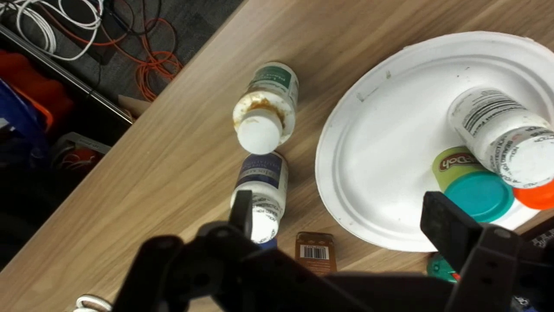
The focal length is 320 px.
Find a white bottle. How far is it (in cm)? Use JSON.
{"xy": [264, 112], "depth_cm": 19.3}
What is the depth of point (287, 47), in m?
0.257
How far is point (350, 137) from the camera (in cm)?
27.9
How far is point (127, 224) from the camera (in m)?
0.377
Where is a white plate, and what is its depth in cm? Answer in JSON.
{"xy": [387, 132], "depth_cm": 28.2}
